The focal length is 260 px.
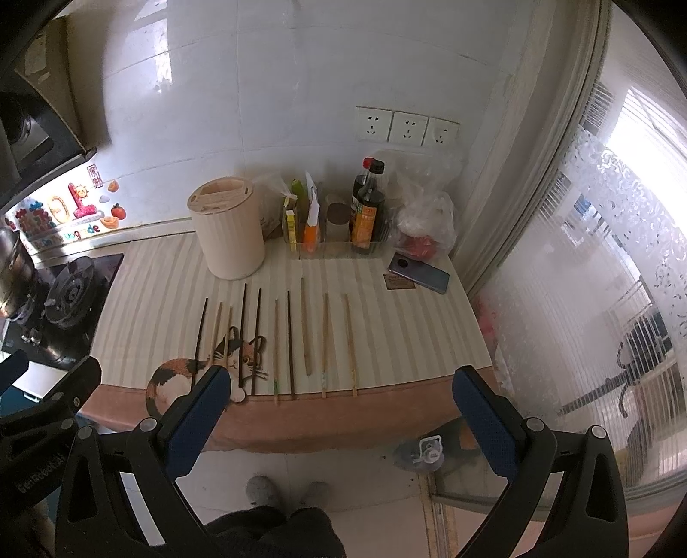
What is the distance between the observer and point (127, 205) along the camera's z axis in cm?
51.2

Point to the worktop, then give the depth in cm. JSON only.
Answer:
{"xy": [408, 335], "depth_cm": 51.5}

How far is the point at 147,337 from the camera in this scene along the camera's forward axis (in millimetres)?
448

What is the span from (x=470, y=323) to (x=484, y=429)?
0.520 metres

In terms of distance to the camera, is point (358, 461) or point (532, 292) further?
point (358, 461)

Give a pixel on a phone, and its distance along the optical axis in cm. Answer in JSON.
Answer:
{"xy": [419, 275], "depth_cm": 60.8}

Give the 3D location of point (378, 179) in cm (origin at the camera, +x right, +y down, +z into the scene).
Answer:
(7.3, -23.6, 52.6)

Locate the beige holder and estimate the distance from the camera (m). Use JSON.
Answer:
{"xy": [228, 228], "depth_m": 0.451}

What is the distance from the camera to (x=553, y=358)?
41.3 cm

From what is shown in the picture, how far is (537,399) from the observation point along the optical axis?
439mm

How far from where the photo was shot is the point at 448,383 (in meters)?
0.457

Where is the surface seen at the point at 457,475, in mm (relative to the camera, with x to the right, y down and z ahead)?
(402, 662, 702)

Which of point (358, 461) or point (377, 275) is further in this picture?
point (358, 461)

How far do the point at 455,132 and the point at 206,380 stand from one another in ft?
2.210

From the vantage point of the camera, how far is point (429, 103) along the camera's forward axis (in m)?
0.454

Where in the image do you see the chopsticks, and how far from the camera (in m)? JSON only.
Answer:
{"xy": [290, 343], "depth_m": 0.482}

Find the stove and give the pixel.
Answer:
(65, 296)

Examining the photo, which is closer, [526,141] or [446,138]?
[526,141]

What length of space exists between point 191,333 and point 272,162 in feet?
1.364

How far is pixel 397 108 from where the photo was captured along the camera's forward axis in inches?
18.30

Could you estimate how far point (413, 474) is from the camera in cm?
88.8

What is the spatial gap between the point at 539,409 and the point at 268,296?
2.172 feet
